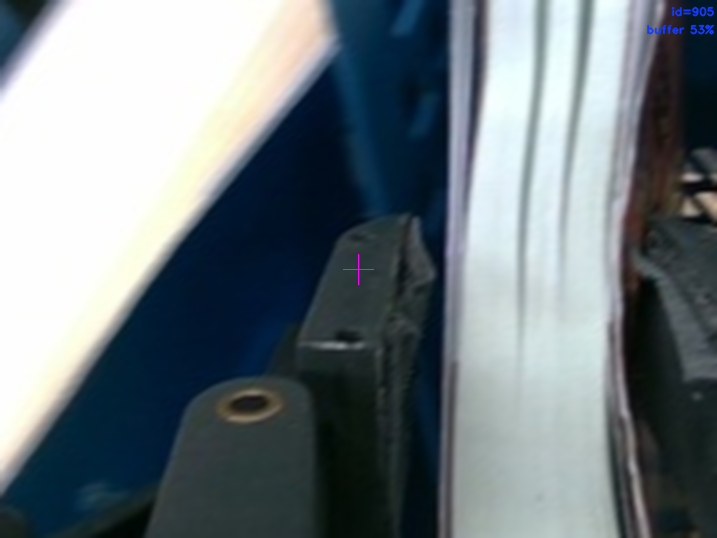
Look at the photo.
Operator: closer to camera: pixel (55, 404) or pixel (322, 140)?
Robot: pixel (55, 404)
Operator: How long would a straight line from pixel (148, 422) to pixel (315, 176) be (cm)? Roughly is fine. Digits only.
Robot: 5
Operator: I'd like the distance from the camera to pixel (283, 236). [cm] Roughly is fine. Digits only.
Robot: 14
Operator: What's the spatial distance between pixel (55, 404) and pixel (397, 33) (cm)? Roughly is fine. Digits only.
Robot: 8
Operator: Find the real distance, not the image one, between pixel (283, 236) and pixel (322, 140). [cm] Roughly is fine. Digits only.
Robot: 2
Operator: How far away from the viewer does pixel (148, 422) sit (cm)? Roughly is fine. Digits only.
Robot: 13
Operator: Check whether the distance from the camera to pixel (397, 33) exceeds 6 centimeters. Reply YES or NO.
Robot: YES
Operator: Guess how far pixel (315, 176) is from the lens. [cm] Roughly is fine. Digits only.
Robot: 14
